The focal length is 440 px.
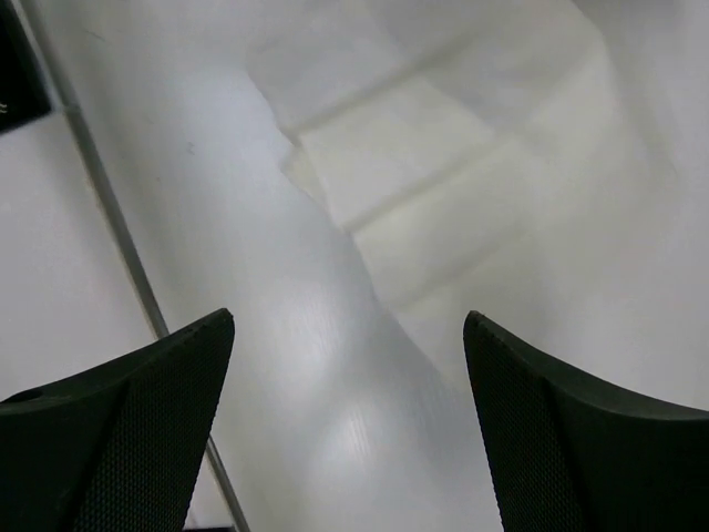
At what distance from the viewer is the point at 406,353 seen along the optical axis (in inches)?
13.67

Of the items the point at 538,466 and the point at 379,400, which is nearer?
the point at 538,466

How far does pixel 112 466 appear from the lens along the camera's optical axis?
0.08 meters

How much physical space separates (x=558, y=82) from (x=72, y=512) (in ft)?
1.01

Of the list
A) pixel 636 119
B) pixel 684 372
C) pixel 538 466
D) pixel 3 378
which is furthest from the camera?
pixel 3 378

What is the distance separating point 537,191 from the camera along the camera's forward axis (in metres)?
0.29

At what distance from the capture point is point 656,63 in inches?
10.34

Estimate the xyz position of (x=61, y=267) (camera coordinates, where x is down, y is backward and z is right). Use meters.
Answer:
(0.004, -0.387, -0.273)

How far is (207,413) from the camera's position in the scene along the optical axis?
0.413 ft

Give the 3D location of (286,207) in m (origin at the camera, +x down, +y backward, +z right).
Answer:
(-0.042, -0.335, -0.060)

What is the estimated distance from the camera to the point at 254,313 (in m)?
0.37

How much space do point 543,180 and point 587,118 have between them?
46 mm

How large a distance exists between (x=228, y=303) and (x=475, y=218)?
0.699 ft

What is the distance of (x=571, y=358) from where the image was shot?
1.056 feet

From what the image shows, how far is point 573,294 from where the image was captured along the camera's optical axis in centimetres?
30.9

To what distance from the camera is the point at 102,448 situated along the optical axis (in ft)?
0.25

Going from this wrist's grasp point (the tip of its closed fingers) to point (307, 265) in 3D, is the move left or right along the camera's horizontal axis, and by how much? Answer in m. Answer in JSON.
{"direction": "left", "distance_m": 0.039}

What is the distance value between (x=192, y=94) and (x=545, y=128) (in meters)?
0.26

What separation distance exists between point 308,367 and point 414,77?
9.51 inches

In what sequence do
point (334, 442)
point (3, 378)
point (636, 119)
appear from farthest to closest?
point (3, 378)
point (334, 442)
point (636, 119)

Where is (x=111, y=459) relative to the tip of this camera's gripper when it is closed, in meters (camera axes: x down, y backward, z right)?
(0.017, 0.071, -0.040)

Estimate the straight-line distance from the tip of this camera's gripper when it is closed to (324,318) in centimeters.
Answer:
20.8

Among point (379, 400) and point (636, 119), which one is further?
point (379, 400)

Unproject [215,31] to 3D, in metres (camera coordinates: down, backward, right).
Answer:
(-0.166, -0.309, -0.107)

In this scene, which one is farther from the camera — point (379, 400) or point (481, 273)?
point (379, 400)

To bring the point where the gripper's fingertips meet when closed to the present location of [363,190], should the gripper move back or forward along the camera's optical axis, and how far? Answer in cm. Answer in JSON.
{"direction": "forward", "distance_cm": 16.8}

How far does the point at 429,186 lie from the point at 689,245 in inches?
6.97
